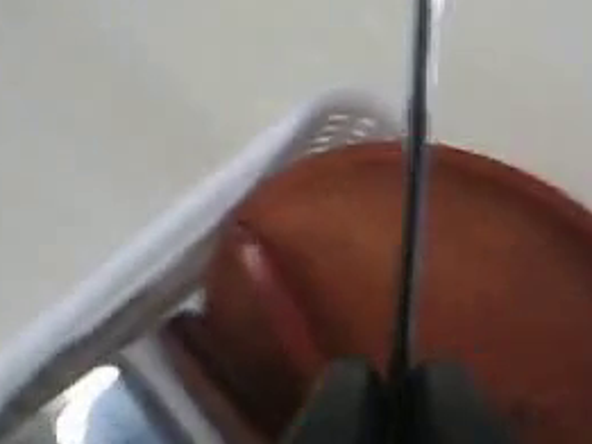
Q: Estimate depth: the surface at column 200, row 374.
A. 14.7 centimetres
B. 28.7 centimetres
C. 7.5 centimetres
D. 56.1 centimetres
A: B
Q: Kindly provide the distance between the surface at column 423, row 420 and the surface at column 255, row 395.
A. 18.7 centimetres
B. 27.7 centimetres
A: A
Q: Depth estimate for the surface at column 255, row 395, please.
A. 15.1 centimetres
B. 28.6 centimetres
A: B
